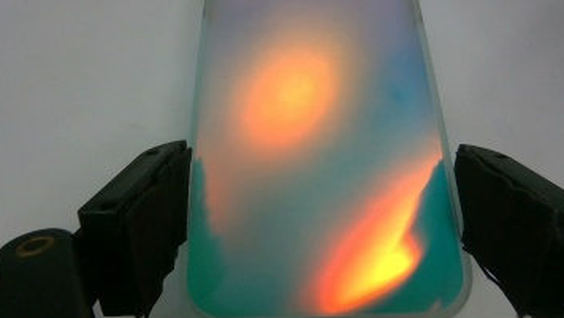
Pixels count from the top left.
The iridescent phone case at (317,105) is at a depth of 9.2 cm.
The z-distance from the camera to the spot at (512,291) is 7.1 cm.
The picture puts the spot at (16,49) at a depth of 14.6 cm.
Looking through the camera, the spot at (40,132) is about 13.3 cm away.
The z-distance from the camera to the spot at (99,27) is 14.8 cm.
For the spot at (247,212) versus the spot at (80,48), the deeper object is the spot at (80,48).
The spot at (284,192) sits 8.6 cm from the camera.
